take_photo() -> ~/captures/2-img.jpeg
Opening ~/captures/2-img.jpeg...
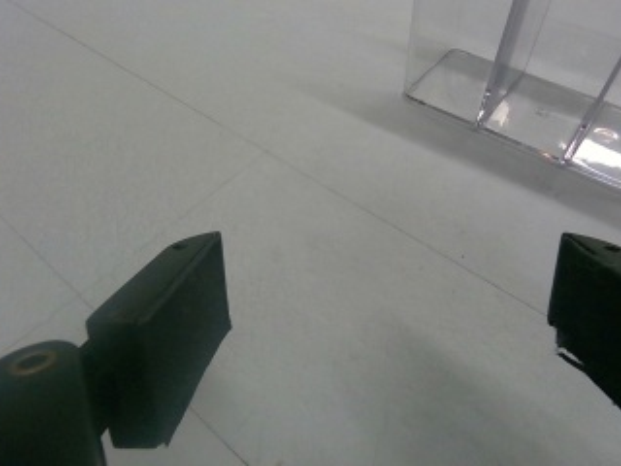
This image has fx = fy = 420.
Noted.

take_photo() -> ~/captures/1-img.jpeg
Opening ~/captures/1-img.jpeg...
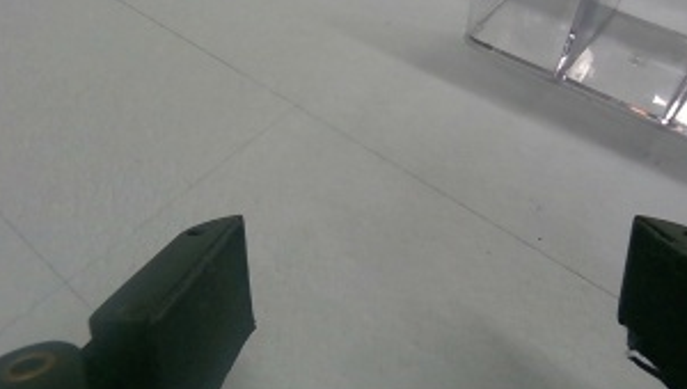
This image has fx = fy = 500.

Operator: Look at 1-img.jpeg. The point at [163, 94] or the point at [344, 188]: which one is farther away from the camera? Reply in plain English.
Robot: Given the point at [163, 94] and the point at [344, 188], the farther one from the lens is the point at [163, 94].
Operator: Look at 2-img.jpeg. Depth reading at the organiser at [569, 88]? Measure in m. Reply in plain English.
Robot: The organiser at [569, 88] sits 0.164 meters from the camera.
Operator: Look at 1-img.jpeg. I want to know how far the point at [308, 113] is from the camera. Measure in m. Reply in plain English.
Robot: The point at [308, 113] lies at roughly 0.191 meters from the camera.
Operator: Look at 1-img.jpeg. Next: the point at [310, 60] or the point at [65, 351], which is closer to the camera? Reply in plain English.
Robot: Of the point at [310, 60] and the point at [65, 351], nearest the camera position is the point at [65, 351].
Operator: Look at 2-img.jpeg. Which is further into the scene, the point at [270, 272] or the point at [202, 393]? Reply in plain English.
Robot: From the camera's viewpoint, the farther of the point at [270, 272] and the point at [202, 393] is the point at [270, 272].
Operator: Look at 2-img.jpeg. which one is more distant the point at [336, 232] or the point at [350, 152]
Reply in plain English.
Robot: Of the point at [336, 232] and the point at [350, 152], the camera is farther from the point at [350, 152].
